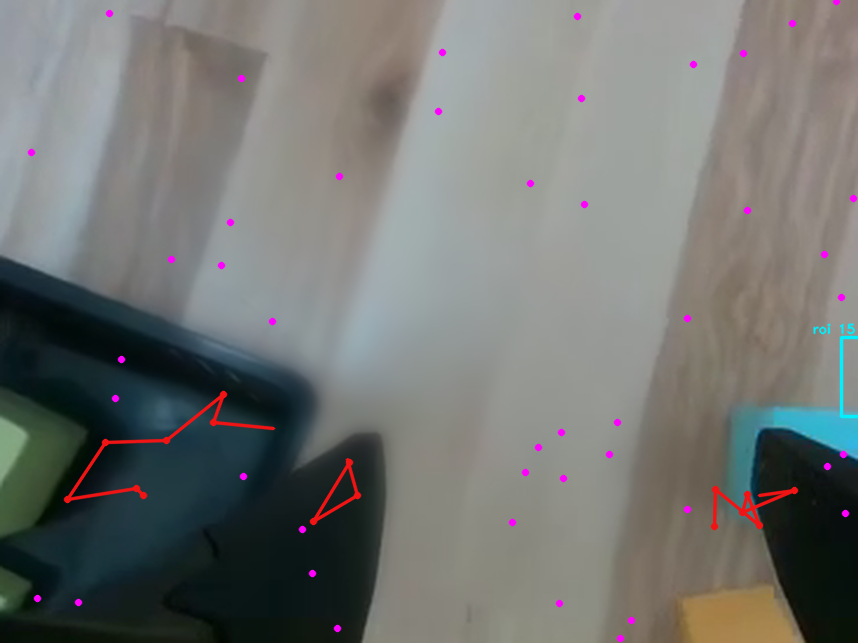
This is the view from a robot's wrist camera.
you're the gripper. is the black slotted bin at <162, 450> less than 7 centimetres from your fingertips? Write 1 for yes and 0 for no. 0
